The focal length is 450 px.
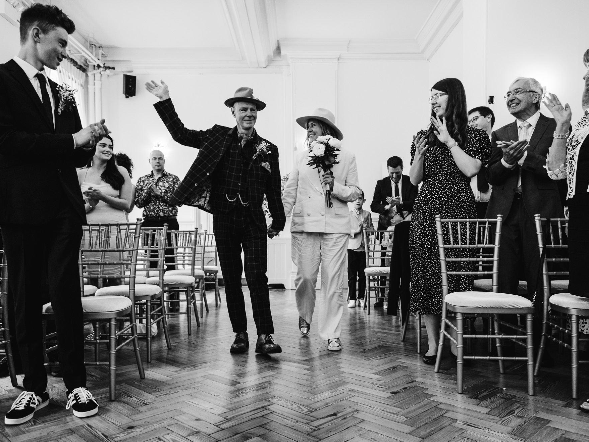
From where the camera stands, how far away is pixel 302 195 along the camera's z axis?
3.52 meters

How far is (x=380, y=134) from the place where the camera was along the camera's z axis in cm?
809

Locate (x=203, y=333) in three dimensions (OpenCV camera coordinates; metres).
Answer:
(-0.83, 1.02, 4.16)

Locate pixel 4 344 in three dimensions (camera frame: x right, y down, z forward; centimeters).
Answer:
(-183, 78, 292)

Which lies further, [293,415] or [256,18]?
[256,18]

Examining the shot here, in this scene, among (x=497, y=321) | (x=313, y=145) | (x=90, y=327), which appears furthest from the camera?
(x=90, y=327)

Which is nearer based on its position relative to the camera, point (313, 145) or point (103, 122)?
point (103, 122)

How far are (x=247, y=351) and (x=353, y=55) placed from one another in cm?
628

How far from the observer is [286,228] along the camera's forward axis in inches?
319

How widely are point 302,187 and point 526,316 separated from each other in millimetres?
1827

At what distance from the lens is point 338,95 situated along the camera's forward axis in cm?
806

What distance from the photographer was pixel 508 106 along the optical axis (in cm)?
309

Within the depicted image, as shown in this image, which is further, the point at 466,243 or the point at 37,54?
the point at 466,243

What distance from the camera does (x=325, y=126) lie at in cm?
359

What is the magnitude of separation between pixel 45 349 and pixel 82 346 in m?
0.39

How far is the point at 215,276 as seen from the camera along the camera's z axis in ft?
19.7

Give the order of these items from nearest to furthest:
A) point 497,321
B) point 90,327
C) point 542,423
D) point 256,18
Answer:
point 542,423 → point 497,321 → point 90,327 → point 256,18

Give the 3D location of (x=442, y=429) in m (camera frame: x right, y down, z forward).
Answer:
(0.63, 0.88, 1.90)

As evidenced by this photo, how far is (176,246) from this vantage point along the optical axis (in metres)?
4.19

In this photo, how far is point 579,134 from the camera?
7.05 feet

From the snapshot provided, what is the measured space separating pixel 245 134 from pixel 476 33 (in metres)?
3.35

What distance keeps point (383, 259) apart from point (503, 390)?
352cm

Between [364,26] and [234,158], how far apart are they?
5254mm
